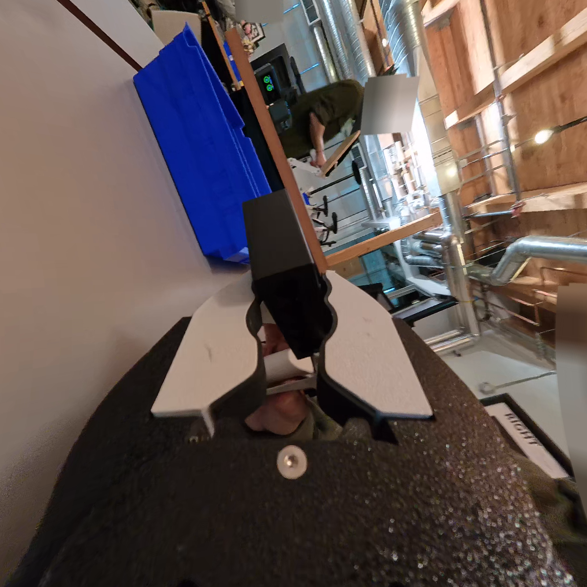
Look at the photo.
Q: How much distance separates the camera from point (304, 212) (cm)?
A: Depth: 65.4 cm.
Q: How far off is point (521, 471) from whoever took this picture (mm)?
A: Around 344 mm.
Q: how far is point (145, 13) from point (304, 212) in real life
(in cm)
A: Somewhere around 384.5 cm.
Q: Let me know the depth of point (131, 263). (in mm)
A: Depth: 213 mm.
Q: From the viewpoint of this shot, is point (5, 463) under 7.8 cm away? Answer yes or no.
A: no
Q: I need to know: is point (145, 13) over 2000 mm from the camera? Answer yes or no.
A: yes
